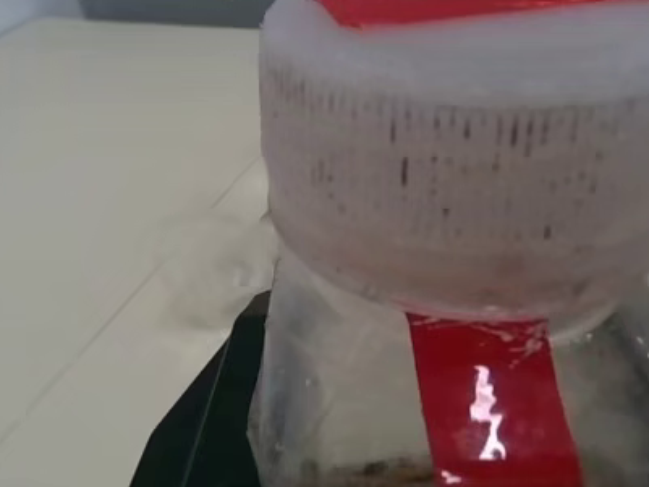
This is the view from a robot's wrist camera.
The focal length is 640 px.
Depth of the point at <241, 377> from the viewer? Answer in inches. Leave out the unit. 2.7
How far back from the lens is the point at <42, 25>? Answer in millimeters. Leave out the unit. 760
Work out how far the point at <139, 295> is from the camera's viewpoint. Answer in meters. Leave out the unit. 0.331
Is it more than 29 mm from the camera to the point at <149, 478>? yes
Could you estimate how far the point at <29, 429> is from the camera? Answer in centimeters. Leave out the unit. 26.9
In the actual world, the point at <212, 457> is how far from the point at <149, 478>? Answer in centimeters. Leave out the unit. 0.6
